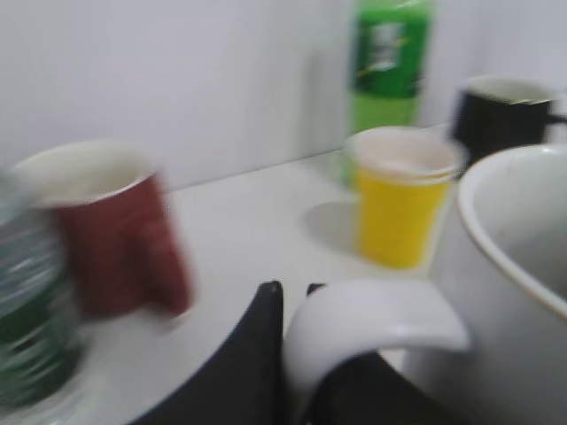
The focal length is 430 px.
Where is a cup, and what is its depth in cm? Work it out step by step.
Position in the image: (99, 186)
Edges: (72, 144), (148, 301)
Size in the image = √((148 − 72)² + (301 − 144)²) = 174 px
Physical size ≈ 11.3 cm
Distance from the camera = focal length × physical size ÷ size in the image = 430 × 11.3 ÷ 174 = 27.9 cm
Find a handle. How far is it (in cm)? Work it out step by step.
Position in the image: (349, 319)
Edges: (283, 365), (442, 298)
Size in the image = √((442 − 283)² + (365 − 298)²) = 173 px
Physical size ≈ 3.2 cm
Distance from the camera = focal length × physical size ÷ size in the image = 430 × 3.2 ÷ 173 = 8.0 cm
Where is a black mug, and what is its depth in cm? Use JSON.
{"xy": [505, 112], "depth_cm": 38.7}
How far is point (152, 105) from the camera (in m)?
0.355
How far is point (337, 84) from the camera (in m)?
0.445
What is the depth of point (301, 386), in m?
0.079
